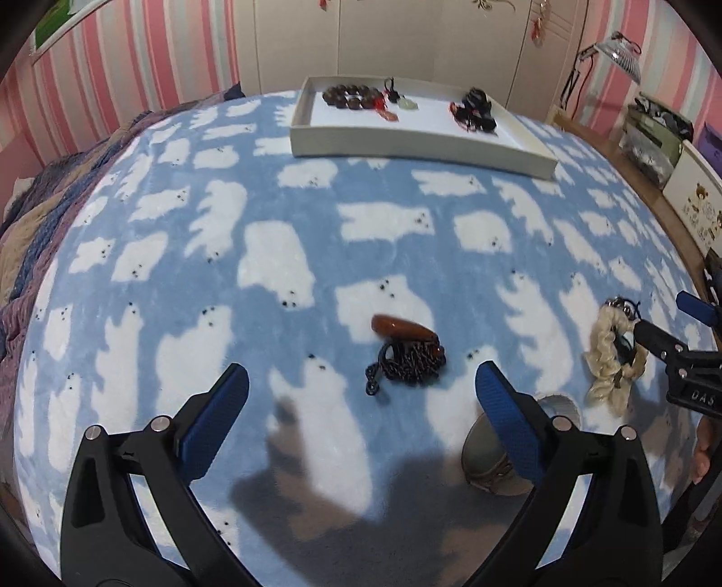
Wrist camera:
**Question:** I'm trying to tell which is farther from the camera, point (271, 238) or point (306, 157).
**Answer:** Point (306, 157)

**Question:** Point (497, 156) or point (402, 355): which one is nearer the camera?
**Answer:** Point (402, 355)

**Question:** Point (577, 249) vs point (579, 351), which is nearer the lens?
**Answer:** Point (579, 351)

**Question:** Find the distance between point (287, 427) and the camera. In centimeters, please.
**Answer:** 12.7 centimetres

